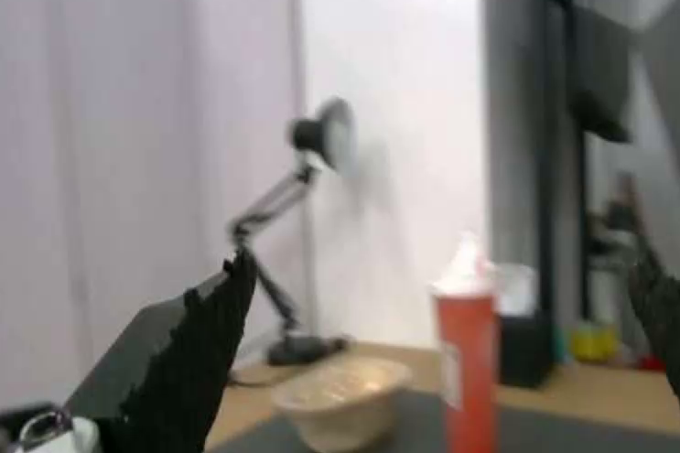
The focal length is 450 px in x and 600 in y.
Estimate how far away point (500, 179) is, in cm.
105.1
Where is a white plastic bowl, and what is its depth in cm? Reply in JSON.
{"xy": [346, 426], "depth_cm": 59.3}
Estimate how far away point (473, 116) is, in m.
1.00
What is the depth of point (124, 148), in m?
1.18
